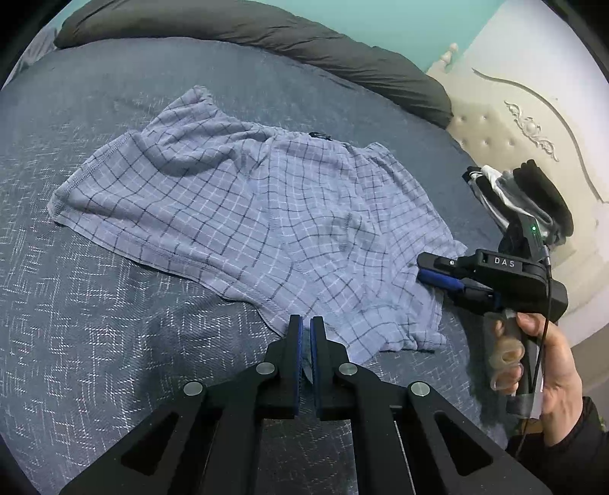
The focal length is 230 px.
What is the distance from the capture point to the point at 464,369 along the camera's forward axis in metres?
0.192

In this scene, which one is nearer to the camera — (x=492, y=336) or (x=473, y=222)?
(x=492, y=336)

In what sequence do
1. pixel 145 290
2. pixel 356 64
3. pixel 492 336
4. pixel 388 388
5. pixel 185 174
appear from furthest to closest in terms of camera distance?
pixel 356 64 > pixel 492 336 > pixel 185 174 > pixel 145 290 > pixel 388 388

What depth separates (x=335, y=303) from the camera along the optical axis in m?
0.162

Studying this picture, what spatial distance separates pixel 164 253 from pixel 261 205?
8.6cm

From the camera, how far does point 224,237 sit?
154 millimetres

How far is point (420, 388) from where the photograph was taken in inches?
2.39

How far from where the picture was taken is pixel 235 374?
0.365ft

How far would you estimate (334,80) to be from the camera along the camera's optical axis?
0.599 meters

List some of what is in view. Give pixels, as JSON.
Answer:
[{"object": "cream headboard", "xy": [533, 114]}, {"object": "dark patterned bed cover", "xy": [95, 342]}, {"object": "long dark grey pillow", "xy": [266, 41]}]

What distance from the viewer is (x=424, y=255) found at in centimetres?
23.9

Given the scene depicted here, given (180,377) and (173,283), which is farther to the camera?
(173,283)

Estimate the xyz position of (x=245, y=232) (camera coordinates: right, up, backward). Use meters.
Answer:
(-0.042, 0.020, -0.164)

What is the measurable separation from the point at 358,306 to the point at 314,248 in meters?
0.056

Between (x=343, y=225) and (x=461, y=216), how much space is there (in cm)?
37.7

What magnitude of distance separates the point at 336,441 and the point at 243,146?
23.4 cm

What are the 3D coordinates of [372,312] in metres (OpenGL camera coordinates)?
(0.053, -0.041, -0.172)

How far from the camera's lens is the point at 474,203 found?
52.3 centimetres
